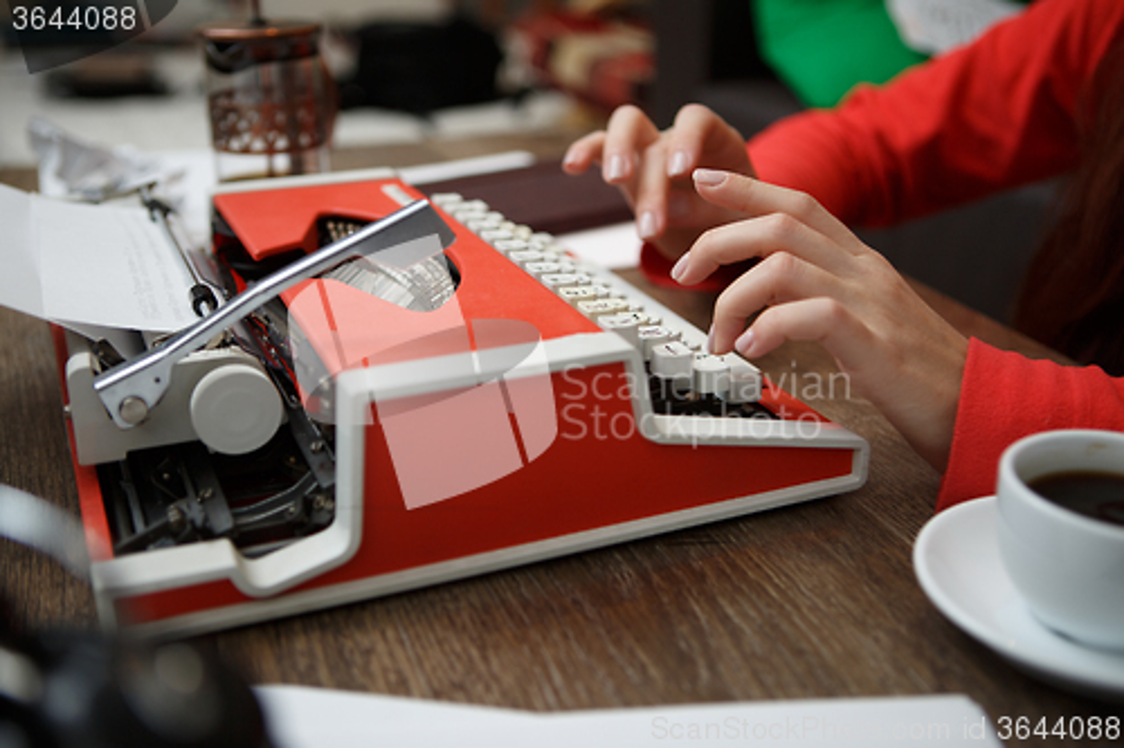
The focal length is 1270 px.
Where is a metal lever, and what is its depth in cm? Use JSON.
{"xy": [158, 362], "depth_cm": 46.8}
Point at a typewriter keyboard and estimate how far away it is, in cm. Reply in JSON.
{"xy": [628, 320], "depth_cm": 50.6}
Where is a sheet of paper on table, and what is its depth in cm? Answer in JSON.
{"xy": [614, 726], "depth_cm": 41.6}
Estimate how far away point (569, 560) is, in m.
0.491
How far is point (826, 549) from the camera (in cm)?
50.0
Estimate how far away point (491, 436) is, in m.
0.465
